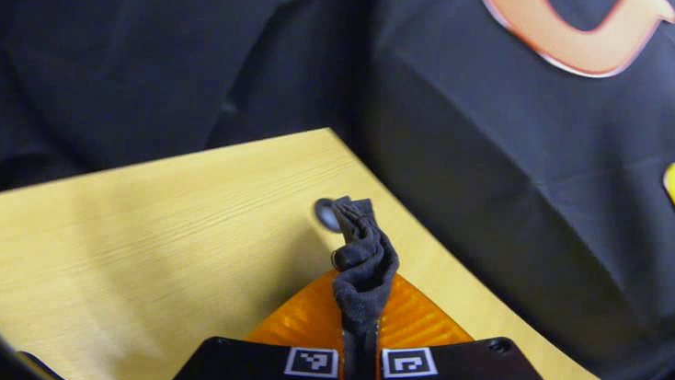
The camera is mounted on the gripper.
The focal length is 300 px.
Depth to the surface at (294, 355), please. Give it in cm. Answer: 7.3 cm.
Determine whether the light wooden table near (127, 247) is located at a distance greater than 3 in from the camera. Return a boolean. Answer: True
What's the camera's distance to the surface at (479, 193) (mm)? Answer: About 394 mm from the camera.
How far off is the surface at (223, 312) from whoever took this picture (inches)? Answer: Approximately 8.2 in.
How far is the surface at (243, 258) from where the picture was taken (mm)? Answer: Somewhere near 254 mm.
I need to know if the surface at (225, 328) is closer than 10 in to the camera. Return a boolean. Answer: True
